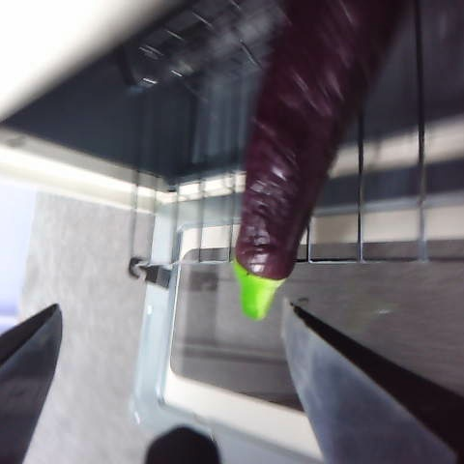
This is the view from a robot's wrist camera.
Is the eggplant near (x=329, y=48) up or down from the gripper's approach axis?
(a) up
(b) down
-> a
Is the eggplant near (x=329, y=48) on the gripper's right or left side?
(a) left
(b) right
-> b
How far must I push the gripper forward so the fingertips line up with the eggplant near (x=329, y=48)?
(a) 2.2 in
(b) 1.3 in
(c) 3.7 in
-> a
